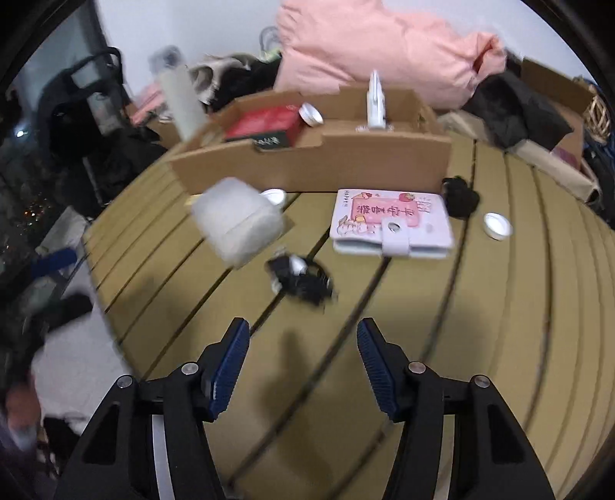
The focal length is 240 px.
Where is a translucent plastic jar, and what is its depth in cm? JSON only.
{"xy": [238, 223], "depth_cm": 17.9}
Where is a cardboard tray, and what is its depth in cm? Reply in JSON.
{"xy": [315, 162], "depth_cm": 20.7}
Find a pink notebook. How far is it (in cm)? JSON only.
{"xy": [392, 223], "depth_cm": 17.7}
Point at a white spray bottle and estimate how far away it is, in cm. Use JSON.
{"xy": [375, 104], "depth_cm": 27.6}
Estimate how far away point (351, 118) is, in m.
0.34
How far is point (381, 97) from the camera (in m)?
0.27
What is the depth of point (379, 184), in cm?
21.1
